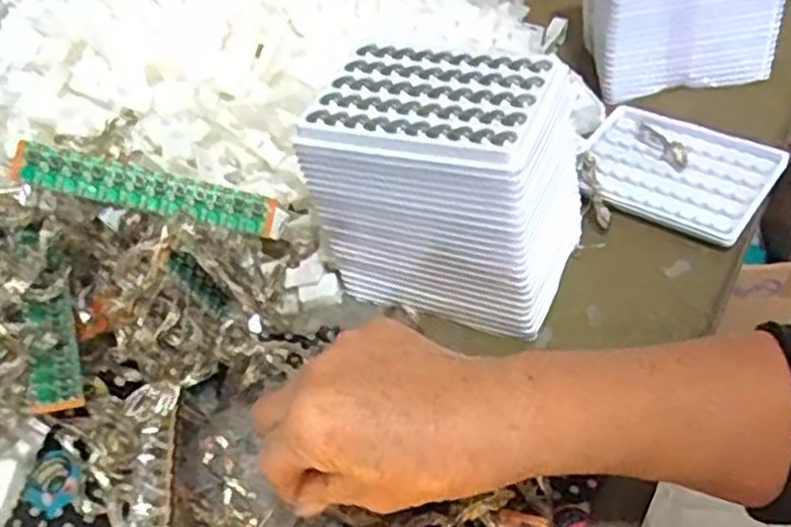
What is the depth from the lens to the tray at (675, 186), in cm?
53.2
